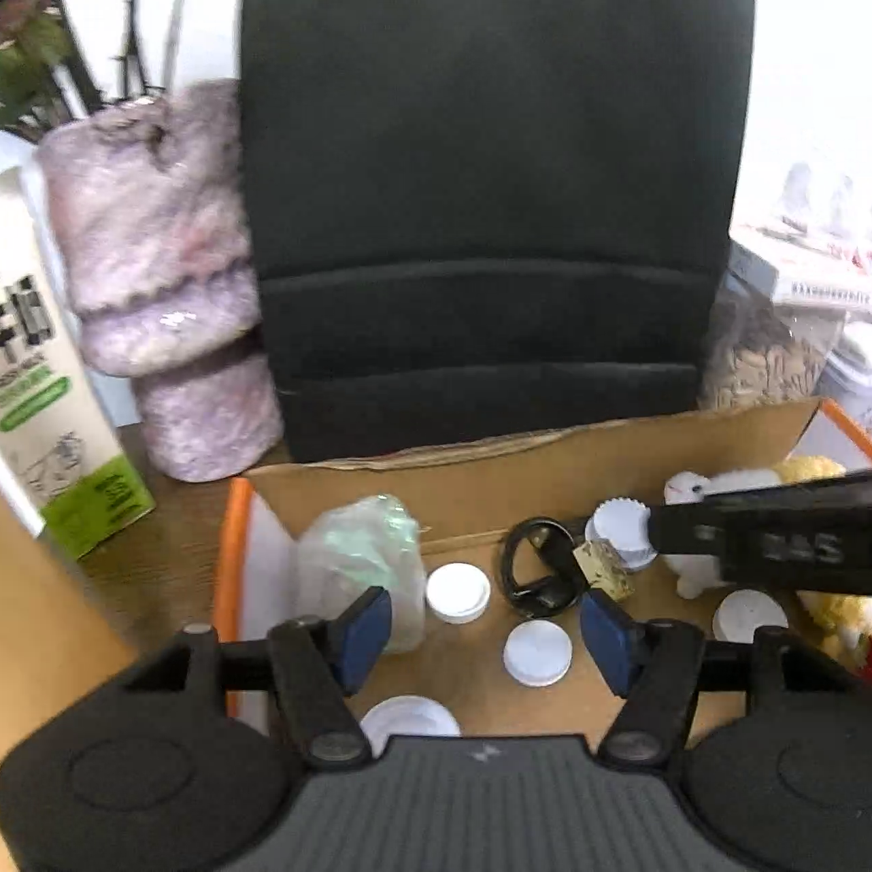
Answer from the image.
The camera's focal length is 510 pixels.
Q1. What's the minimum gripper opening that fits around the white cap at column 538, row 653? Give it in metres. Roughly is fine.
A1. 0.03

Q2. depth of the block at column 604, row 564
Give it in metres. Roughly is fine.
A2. 0.23

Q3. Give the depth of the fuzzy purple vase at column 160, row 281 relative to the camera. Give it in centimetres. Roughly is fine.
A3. 19

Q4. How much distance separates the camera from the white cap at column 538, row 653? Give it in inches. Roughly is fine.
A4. 8

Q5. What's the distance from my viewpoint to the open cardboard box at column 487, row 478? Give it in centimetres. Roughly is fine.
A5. 23

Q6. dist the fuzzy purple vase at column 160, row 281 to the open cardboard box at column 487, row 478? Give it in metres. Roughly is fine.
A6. 0.19

